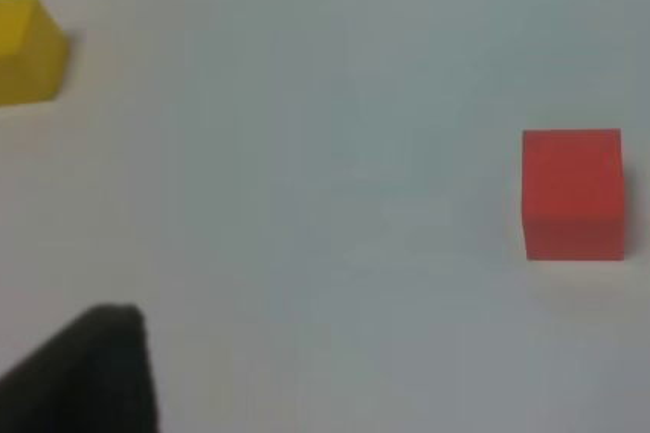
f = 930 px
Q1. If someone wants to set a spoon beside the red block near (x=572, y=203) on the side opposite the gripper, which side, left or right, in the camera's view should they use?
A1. Right.

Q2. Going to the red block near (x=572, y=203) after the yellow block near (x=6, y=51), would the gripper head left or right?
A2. Right.

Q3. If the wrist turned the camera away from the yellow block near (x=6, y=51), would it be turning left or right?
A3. Right.

